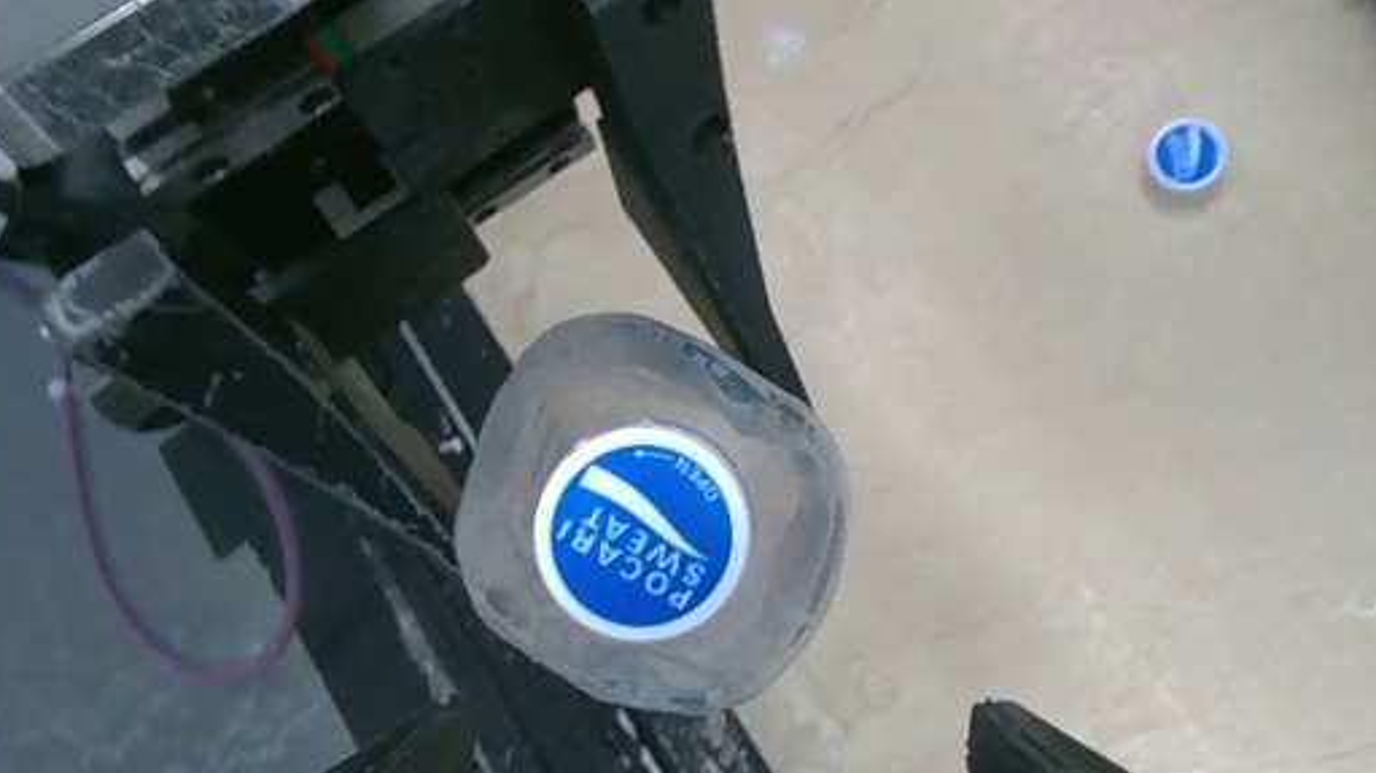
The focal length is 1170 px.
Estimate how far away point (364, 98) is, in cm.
18.5
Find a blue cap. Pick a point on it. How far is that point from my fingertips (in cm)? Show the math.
Where the fingertips would meet: at (721, 731), depth: about 14.6 cm
Blue cap: at (644, 507), depth: about 15.6 cm
Forward = object depth - fingertip depth = 15.6 - 14.6 = 1.0 cm
Right of the fingertips: about -1.0 cm
Down from the fingertips: about -2.7 cm
Distance = sqrt(forward^2 + right^2 + down^2) = sqrt(1.0^2 + (-1.0)^2 + (-2.7)^2) = 3.0 cm
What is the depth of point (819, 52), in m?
0.515
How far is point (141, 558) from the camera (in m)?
0.552
